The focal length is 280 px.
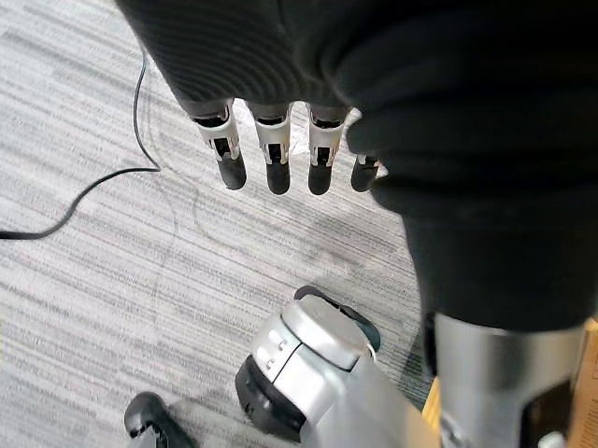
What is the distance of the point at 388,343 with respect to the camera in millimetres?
524

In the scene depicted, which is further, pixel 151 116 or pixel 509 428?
pixel 151 116

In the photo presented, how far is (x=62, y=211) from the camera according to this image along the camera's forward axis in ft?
1.73

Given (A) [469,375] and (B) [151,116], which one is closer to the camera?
(A) [469,375]

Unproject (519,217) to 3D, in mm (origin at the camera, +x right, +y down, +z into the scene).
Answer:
(36, -3, 47)

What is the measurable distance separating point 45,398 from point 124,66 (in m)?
0.65

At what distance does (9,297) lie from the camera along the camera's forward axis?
19.91 inches

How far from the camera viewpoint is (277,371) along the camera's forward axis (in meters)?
0.21

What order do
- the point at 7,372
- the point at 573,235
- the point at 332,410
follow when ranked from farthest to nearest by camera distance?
the point at 7,372, the point at 332,410, the point at 573,235

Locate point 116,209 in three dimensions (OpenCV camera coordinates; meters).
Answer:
(-0.361, -0.046, 0.534)

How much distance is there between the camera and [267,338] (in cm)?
23.0

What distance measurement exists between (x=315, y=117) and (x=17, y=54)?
0.76 m

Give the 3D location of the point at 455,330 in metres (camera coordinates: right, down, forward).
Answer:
(0.034, 0.022, 0.064)

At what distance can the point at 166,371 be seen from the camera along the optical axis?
0.52 meters

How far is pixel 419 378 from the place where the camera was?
521 millimetres

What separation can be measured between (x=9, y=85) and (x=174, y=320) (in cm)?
54.7

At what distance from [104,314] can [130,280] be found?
79 millimetres

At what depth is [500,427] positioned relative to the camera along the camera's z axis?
0.208 feet

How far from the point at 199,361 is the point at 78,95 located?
1.846ft

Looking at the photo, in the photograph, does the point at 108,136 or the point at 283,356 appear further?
the point at 108,136

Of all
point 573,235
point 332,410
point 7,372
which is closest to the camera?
point 573,235

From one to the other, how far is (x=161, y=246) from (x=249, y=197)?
19.1cm

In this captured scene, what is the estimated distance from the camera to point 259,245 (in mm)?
537
